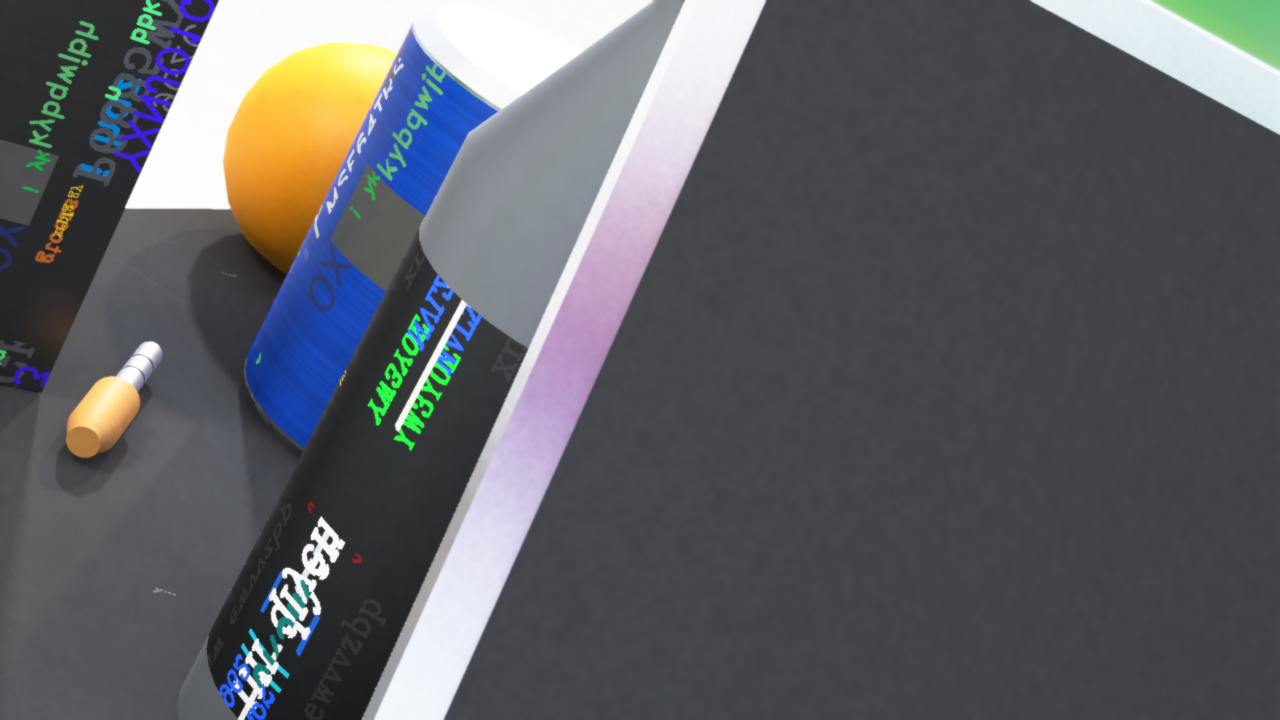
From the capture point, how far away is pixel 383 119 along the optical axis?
0.478 meters

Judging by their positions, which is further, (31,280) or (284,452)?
(284,452)

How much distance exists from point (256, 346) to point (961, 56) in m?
0.266

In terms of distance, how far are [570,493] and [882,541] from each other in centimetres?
4.8

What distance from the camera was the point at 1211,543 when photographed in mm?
307

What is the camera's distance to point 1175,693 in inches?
12.10

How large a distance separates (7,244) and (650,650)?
21.8cm

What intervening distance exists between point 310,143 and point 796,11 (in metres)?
0.286

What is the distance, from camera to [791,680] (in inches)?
11.50

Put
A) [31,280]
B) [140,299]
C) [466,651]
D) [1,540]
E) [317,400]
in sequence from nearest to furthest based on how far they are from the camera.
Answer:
1. [466,651]
2. [1,540]
3. [31,280]
4. [317,400]
5. [140,299]

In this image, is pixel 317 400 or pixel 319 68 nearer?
pixel 317 400

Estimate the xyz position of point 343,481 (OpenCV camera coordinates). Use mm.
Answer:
(-53, 22, 356)

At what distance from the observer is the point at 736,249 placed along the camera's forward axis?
28.5 cm

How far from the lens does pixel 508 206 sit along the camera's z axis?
13.09 inches

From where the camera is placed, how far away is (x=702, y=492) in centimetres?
28.7

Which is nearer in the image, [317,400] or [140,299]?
[317,400]

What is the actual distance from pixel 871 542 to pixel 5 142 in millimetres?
227

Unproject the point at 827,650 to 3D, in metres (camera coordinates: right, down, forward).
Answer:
(0.028, 0.043, 0.293)

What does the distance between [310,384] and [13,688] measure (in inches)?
5.31

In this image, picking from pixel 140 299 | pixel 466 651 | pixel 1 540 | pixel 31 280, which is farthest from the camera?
pixel 140 299

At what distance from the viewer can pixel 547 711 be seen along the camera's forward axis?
11.17 inches

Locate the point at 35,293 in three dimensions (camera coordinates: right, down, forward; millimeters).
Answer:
(-136, -15, 449)

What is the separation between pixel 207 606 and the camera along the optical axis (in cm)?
42.5
